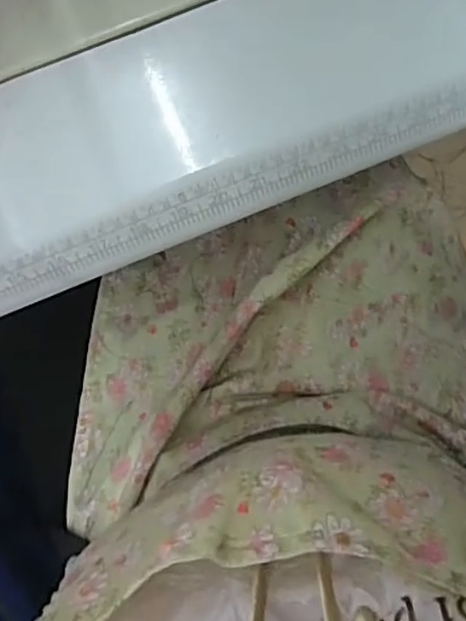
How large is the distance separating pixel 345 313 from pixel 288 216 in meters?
0.089

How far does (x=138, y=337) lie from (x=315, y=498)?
0.285 meters

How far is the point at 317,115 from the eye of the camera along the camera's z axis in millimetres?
343

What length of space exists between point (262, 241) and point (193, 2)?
231 millimetres

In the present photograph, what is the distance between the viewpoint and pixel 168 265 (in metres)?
0.566

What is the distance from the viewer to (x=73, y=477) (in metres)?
0.526

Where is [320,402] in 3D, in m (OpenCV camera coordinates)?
(0.061, 0.056, 0.462)

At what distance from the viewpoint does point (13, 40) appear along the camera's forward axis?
1.090ft

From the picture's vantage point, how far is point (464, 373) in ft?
1.646

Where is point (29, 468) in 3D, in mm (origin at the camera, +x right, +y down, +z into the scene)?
(-204, 145, 694)

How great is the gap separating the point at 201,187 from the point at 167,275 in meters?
0.214

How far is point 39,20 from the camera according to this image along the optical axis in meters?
0.330

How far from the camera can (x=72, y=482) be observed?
525mm

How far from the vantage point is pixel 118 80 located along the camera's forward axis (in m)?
0.334

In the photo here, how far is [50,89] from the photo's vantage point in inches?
13.30

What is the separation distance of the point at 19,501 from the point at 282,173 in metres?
0.456

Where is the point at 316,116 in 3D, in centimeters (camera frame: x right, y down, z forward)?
(4.8, -11.4, 34.3)

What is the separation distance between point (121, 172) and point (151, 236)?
0.044 metres
